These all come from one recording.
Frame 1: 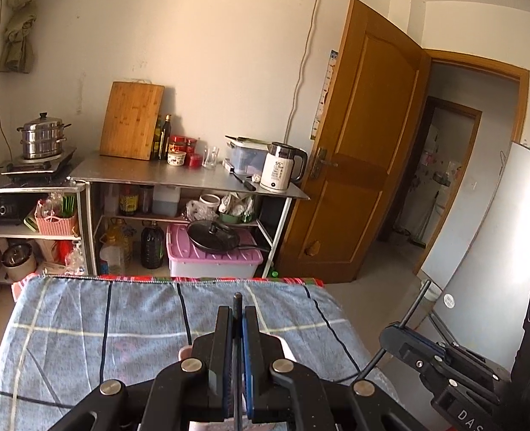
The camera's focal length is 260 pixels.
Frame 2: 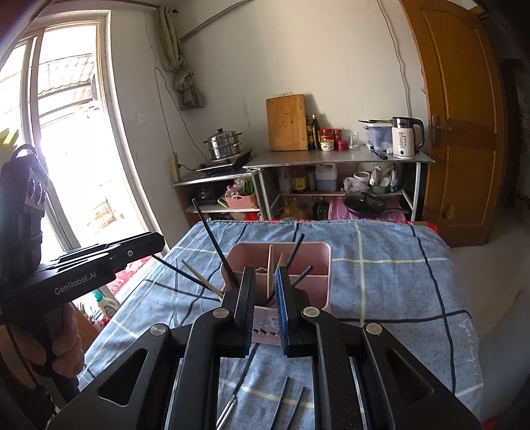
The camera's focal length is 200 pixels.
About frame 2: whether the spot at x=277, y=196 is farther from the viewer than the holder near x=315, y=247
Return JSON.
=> {"answer": true}
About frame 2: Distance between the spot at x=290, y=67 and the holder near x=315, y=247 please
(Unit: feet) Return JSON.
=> {"answer_ft": 5.0}
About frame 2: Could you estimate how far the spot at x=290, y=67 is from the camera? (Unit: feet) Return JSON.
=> {"answer_ft": 4.0}
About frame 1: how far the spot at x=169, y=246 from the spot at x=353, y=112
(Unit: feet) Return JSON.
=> {"answer_ft": 4.2}
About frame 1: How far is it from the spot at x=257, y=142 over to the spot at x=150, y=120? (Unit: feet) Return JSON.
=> {"answer_ft": 2.0}
